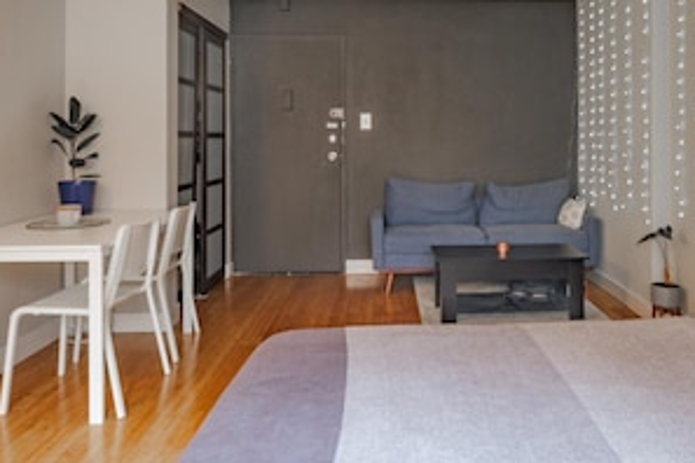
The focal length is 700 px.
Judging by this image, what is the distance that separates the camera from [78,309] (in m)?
3.32

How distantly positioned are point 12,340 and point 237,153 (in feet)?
10.6

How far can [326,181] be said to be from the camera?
6.26 metres

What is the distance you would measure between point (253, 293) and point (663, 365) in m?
4.20

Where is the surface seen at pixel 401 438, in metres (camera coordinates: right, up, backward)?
(0.11, -0.39, -1.43)

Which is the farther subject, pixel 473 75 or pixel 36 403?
pixel 473 75

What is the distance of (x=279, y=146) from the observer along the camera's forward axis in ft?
20.5

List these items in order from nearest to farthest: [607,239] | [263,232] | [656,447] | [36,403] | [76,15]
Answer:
[656,447]
[36,403]
[76,15]
[607,239]
[263,232]

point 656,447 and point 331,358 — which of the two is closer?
point 656,447

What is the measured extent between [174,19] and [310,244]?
8.02 feet

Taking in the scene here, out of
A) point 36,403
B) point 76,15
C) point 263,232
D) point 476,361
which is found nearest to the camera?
point 476,361

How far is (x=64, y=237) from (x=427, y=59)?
11.8 ft

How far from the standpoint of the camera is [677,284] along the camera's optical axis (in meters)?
4.12

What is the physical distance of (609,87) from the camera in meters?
5.14

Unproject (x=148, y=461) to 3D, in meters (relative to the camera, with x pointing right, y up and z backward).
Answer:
(-0.68, -0.80, -2.83)

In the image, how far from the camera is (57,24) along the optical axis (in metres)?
4.34

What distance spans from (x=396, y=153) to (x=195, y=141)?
5.73ft

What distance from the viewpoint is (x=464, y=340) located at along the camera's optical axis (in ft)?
6.85

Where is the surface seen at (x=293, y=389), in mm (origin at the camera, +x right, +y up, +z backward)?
(-110, -356, -1752)

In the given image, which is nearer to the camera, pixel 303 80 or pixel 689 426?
pixel 689 426

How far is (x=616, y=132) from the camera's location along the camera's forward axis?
16.5ft

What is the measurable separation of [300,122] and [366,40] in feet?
3.01

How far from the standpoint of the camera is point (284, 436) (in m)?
1.47
